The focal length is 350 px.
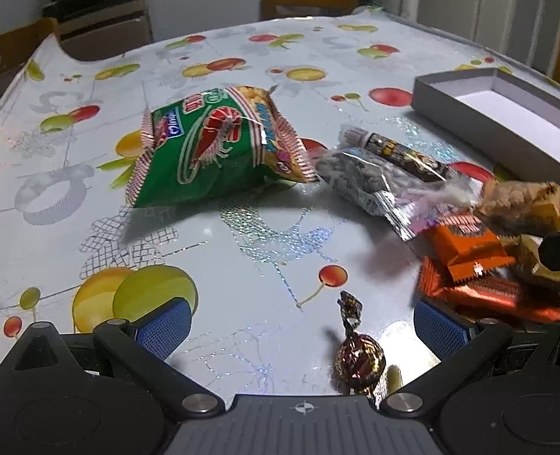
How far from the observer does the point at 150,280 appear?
0.714 ft

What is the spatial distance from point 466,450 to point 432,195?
0.655 ft

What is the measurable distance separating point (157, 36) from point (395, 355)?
158.7cm

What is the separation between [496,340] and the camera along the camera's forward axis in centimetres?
8.0

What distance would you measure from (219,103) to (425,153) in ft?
0.645

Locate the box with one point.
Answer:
[520,126]

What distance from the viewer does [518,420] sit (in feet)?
0.142

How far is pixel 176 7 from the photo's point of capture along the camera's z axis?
1.250 m

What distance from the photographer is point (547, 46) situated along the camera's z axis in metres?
2.048

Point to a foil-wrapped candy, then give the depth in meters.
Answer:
(360, 356), 0.158 meters

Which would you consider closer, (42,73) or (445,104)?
(445,104)

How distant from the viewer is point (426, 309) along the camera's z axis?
12.5cm

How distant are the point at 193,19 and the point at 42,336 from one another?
159.1 cm

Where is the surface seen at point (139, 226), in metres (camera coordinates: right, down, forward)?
(-0.109, 0.000, 0.255)

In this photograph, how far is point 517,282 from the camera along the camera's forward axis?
18.2 cm

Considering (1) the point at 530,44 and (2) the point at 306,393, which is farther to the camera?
(1) the point at 530,44

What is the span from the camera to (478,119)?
28.5 cm

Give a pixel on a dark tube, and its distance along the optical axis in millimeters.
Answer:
(399, 154), 278 millimeters

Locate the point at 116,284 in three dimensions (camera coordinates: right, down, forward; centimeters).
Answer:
(-11.1, 3.9, 21.6)

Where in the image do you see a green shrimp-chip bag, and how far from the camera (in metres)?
(218,149), 0.238 metres

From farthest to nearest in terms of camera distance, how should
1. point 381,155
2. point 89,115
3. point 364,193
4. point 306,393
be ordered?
point 89,115 → point 381,155 → point 364,193 → point 306,393
